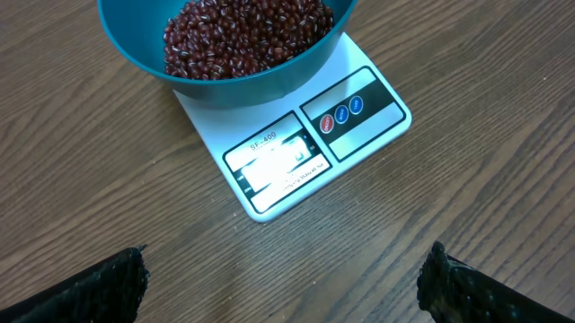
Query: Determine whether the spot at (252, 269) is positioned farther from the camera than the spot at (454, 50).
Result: Nope
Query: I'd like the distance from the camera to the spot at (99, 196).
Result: Looks like 24.9 centimeters.
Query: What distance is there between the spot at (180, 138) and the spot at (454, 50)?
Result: Roughly 26.0 centimeters.
